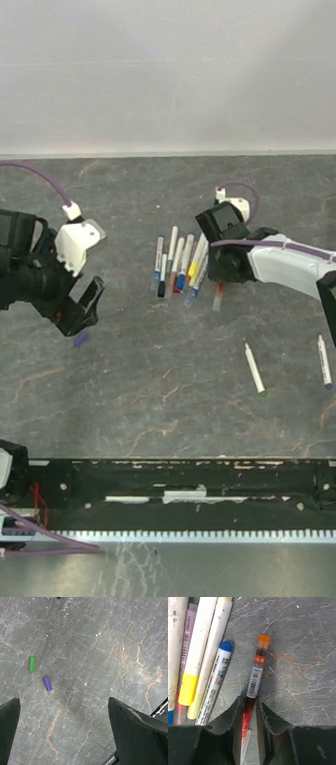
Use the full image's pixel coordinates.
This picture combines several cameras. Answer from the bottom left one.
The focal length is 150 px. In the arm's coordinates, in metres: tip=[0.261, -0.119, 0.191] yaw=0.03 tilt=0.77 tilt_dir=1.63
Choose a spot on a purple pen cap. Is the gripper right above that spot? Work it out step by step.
Purple pen cap: pixel (47, 683)
Where the gripper would land: (66, 680)
Gap right in the picture ≈ -0.040 m
Gap up in the picture ≈ -0.005 m
Picture right, in the arm's axes = (cos(yaw), sin(yaw)) = (cos(0.03), sin(0.03)) = (1.000, 0.030)
Picture up, in the arm's axes = (-sin(yaw), cos(yaw)) = (-0.030, 1.000)
Move = gap right · picture right + gap up · picture up = -0.040 · (1.000, 0.030) + (-0.005) · (-0.030, 1.000) = (-0.040, -0.006) m
Goal = tip + move = (0.261, -0.119) + (-0.040, -0.006) = (0.221, -0.125) m
Distance to move = √((-0.040)² + (-0.006)²) = 0.040 m
Lined up (within 0.02 m)? 0.040 ≥ 0.02, so no
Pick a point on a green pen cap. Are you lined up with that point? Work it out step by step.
Green pen cap: pixel (32, 663)
Where the gripper would land: (66, 680)
Gap right in the picture ≈ -0.070 m
Gap up in the picture ≈ 0.036 m
Picture right, in the arm's axes = (cos(yaw), sin(yaw)) = (cos(0.03), sin(0.03)) = (1.000, 0.030)
Picture up, in the arm's axes = (-sin(yaw), cos(yaw)) = (-0.030, 1.000)
Move = gap right · picture right + gap up · picture up = -0.070 · (1.000, 0.030) + 0.036 · (-0.030, 1.000) = (-0.071, 0.034) m
Goal = tip + move = (0.261, -0.119) + (-0.071, 0.034) = (0.190, -0.085) m
Distance to move = √((-0.071)² + 0.034²) = 0.079 m
Lined up (within 0.02 m)? 0.079 ≥ 0.02, so no
